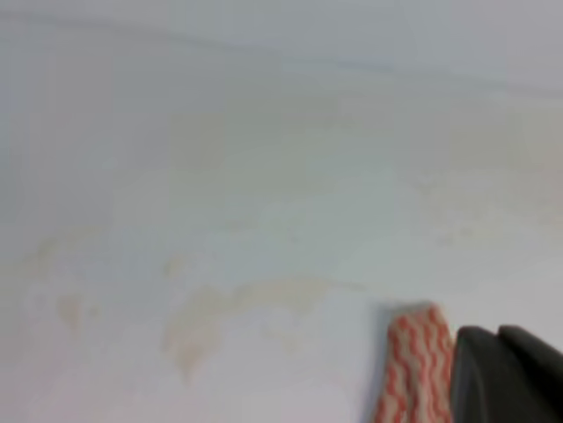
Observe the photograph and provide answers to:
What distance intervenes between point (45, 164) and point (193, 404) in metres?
0.286

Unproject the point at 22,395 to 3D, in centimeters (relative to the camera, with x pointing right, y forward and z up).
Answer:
(-19.8, 42.9, -13.4)

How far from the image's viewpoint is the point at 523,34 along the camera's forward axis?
44.4 cm

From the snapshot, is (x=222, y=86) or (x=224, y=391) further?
(x=222, y=86)

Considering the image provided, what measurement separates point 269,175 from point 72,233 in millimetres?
188

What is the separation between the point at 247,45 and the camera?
551 mm

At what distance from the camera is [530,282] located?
1.371 feet

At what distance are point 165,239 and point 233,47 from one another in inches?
8.79

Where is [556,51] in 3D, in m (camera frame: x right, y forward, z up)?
(0.237, 0.449, 0.146)

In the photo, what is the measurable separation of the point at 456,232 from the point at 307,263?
0.413 ft

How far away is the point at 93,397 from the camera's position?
0.421m

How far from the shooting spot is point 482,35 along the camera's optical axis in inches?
17.93

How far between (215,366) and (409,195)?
21.7cm

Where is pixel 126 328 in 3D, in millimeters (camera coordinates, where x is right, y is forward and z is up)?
(-120, 444, -83)

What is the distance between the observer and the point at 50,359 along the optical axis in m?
0.440

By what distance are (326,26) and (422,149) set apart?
143 mm

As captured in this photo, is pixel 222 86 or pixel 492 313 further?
pixel 222 86

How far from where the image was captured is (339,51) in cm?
51.5

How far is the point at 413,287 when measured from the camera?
1.404ft

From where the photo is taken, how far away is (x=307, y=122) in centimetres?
51.3
